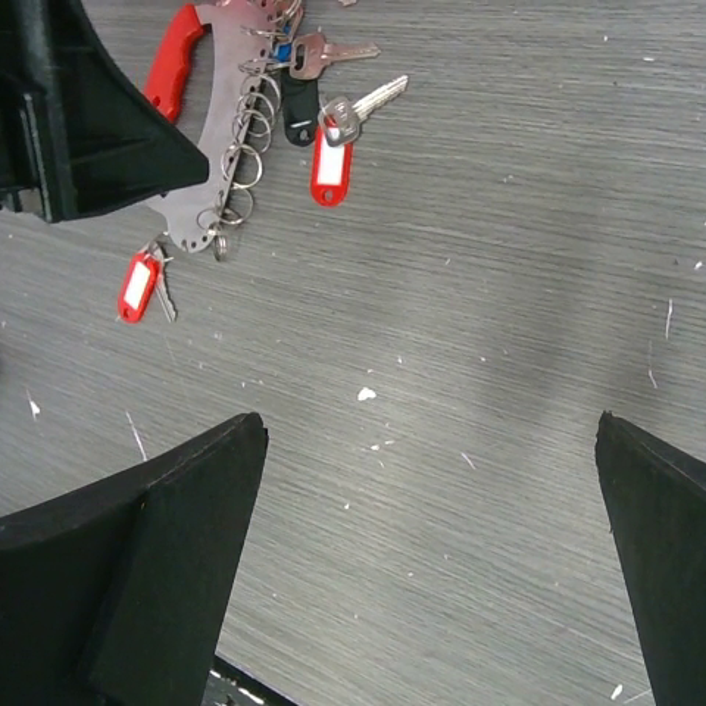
[request] Suppose the red tag located at (141, 278) is slid to the right in the camera's view while the gripper stays still. Relative to the gripper, is the red tag located at (141, 278) moving toward it or away from it?
[reply] Toward it.
[request] If pixels are streamed from the bottom row upward, does the red tag located at (141, 278) arrive before the silver key located at (341, 118)?
[reply] Yes.
[request] Would the silver key located at (341, 118) have to move leftward in the image to sit directly above or below the red tag located at (141, 278)?
[reply] Yes.
[request] If a left-to-right scan line sweeps across the photo, does it pass the gripper after or before the silver key located at (341, 118)?
[reply] After.
